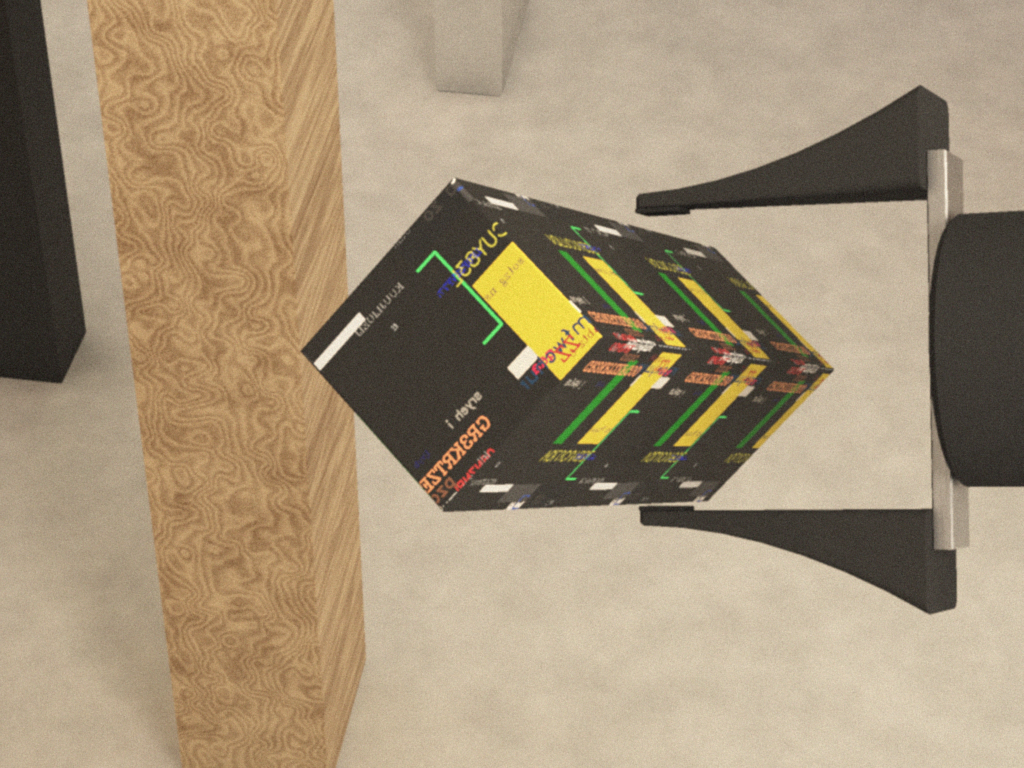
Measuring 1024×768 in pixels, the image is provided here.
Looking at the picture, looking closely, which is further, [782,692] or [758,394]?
[782,692]

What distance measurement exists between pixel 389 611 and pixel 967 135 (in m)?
1.00

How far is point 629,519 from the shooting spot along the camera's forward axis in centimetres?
227.6

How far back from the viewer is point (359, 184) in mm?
2699

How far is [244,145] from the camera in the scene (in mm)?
1604

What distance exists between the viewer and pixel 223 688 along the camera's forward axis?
1950 mm

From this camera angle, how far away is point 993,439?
26.35 inches

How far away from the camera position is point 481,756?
204.7 cm

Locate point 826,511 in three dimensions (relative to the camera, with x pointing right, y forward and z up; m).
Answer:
(0.092, 0.704, -0.037)

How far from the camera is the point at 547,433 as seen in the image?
25.81 inches

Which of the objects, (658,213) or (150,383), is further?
(150,383)

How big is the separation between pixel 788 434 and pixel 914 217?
1.327 ft

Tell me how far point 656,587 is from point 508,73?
87.8 cm

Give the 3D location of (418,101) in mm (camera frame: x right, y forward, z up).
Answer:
(-110, 2830, 332)

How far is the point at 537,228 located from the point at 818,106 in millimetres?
2202

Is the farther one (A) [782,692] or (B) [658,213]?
(A) [782,692]

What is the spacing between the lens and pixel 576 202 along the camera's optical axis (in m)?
2.67
